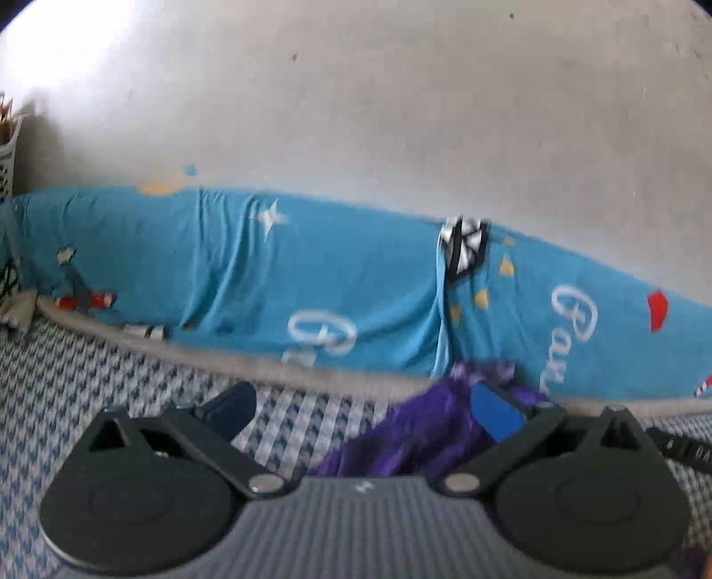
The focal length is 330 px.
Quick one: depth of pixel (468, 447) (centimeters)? 25.6 cm
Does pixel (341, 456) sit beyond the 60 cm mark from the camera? no
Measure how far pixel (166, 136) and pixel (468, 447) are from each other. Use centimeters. 52.1 cm
